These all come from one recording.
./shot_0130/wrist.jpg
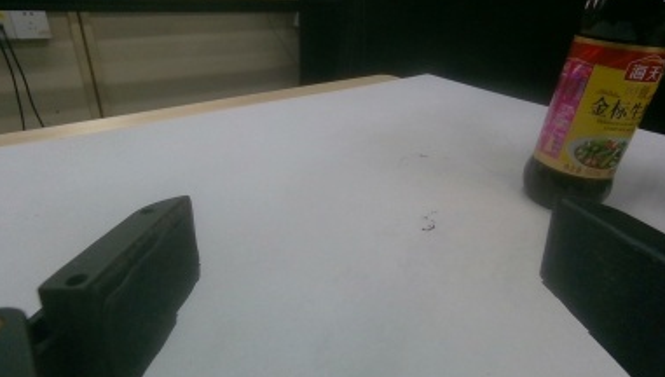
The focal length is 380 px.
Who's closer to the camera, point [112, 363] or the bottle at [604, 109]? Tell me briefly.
Point [112, 363], it seems.

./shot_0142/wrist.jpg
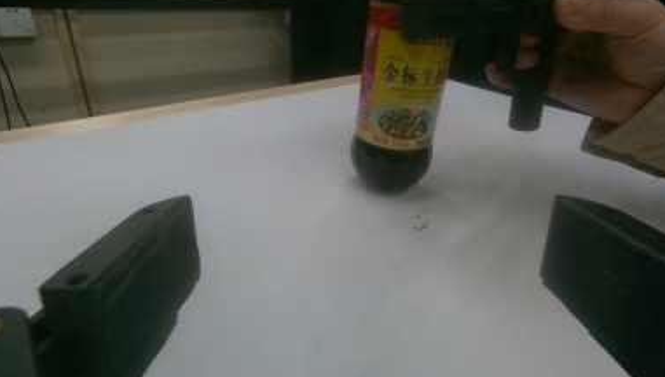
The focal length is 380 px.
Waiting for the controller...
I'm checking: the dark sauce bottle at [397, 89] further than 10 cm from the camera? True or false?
True.

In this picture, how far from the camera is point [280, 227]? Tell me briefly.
I'd say 26.3 cm.

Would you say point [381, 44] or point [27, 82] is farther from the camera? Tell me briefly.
Point [27, 82].

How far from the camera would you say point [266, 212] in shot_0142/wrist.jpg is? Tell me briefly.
Close to 27.9 cm.

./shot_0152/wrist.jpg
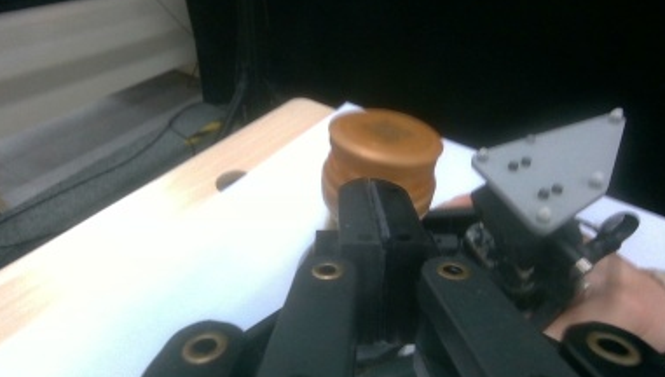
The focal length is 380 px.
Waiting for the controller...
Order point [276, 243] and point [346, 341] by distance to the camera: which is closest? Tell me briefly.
Going with point [346, 341].

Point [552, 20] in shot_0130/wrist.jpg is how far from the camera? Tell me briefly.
82.6 cm.

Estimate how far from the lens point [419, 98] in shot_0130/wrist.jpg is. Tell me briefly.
Somewhere near 57.4 cm.

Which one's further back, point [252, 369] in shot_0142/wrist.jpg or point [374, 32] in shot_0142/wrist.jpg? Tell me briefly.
Point [374, 32] in shot_0142/wrist.jpg.

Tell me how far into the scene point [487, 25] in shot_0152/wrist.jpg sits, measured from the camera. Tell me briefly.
80.9 cm or so.

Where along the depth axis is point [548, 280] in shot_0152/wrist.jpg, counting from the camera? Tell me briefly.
Point [548, 280] in shot_0152/wrist.jpg sits about 19.1 cm away.

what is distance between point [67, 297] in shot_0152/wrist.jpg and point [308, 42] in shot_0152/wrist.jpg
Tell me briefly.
Around 102.0 cm.

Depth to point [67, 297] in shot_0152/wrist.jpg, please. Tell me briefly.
I'd estimate 35.7 cm.

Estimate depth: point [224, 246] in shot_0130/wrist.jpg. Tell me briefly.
It's about 24.5 cm away.

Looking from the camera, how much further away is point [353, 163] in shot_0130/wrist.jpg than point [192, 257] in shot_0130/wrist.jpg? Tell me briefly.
My estimate is 28.2 cm.

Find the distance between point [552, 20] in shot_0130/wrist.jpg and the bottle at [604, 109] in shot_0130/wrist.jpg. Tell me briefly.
About 70.3 cm.

